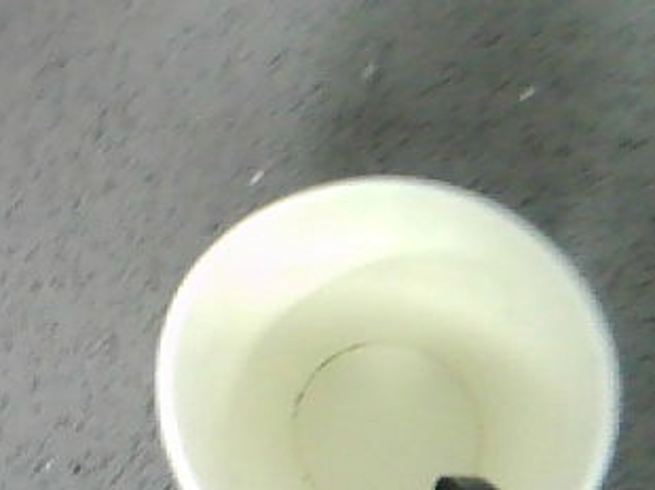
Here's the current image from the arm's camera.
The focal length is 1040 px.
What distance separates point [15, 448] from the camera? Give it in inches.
13.3in
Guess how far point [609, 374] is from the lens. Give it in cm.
20.9cm
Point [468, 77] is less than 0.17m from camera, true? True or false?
false
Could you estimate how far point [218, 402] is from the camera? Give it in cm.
24.2cm
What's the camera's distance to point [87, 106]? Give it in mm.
373mm
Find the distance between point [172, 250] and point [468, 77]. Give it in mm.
116mm
